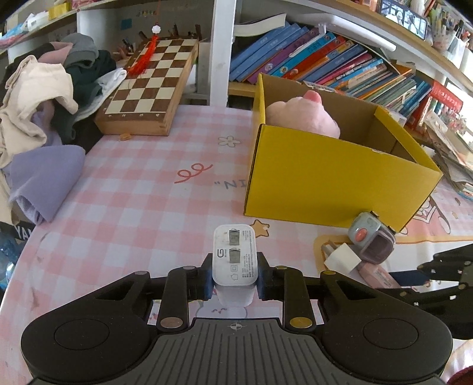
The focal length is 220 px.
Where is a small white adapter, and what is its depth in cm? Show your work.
Pixel: (235, 259)
Opposite edges: (212, 265), (257, 265)
Size in the image = 257 - 212 = 45 px
Actual size ≈ 2.5 cm
Distance = focal length × actual size / size in the image = 220 × 2.5 / 45 = 12.2 cm
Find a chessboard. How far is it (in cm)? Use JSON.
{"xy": [143, 104], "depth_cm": 33.7}
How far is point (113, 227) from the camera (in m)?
0.228
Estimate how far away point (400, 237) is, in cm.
26.4
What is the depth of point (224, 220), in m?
0.255
